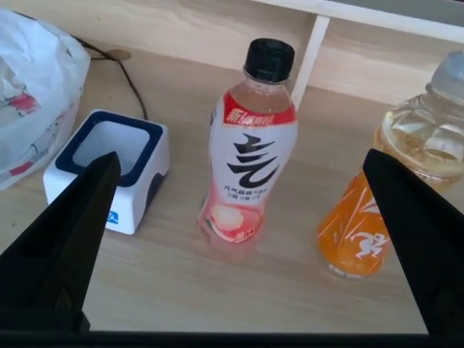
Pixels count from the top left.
Since the bag at (2, 66) won't move, the bottle at (253, 121) must go to the left in the image to meet it.
Pushing the bag at (2, 66) to the bottle at (253, 121) moves it, in depth from the camera, closer
Vertical direction in the photo, the bag at (2, 66) to the bottle at (253, 121): down.
